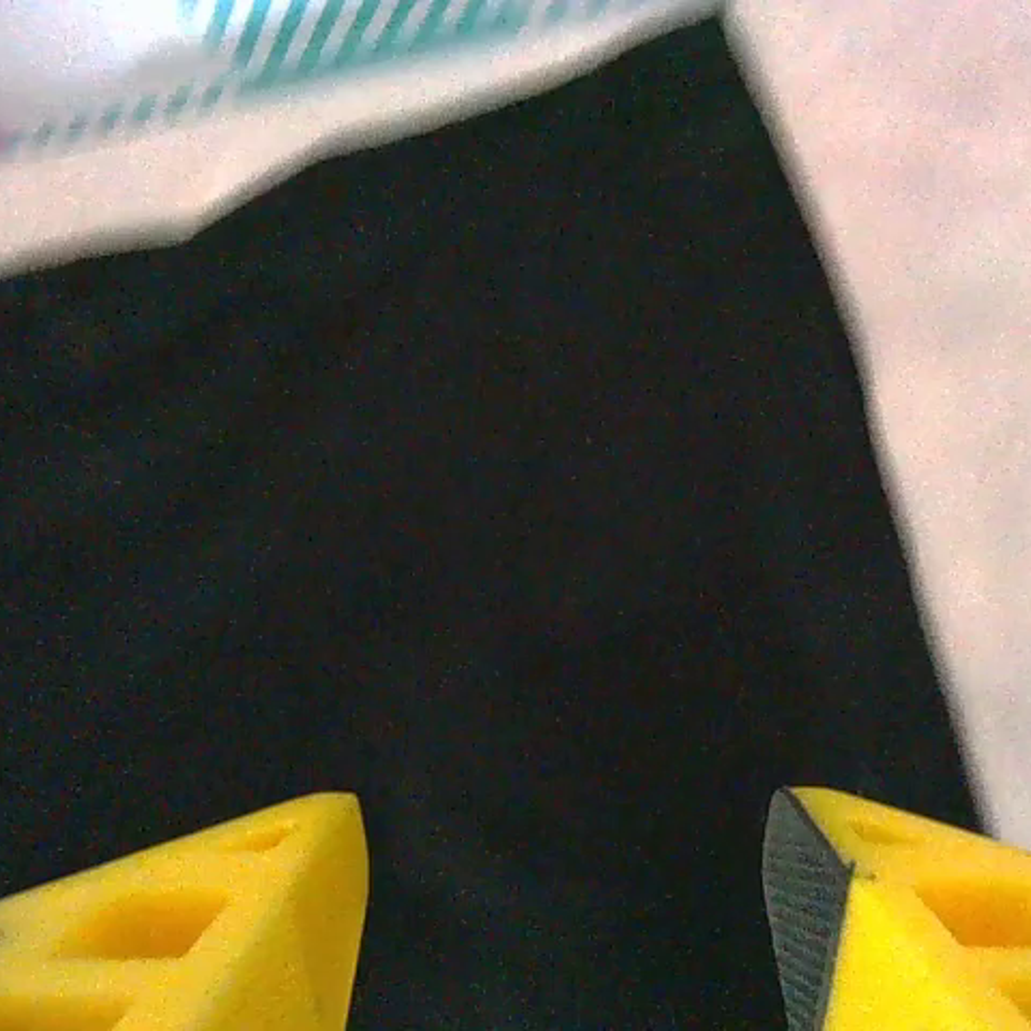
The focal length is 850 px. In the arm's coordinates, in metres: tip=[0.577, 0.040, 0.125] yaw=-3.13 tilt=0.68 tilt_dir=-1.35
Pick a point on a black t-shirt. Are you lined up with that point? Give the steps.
Black t-shirt: pixel (415, 471)
Going straight down, the gripper lands at: (640, 763)
Offset right in the picture: about -0.053 m
Offset up in the picture: about 0.070 m
Picture right, in the arm's axes = (cos(yaw), sin(yaw)) = (cos(-3.13), sin(-3.13)) = (-1.000, -0.012)
Picture up, in the arm's axes = (-sin(yaw), cos(yaw)) = (0.012, -1.000)
Move = offset right * picture right + offset up * picture up = -0.053 * (-1.000, -0.012) + 0.070 * (0.012, -1.000) = (0.054, -0.069) m
Goal = tip + move = (0.577, 0.040) + (0.054, -0.069) = (0.631, -0.029) m
Distance to move = sqrt(0.054^2 + (-0.069)^2) = 0.088 m
Lined up (within 0.02 m)? 0.088 >= 0.02, so no
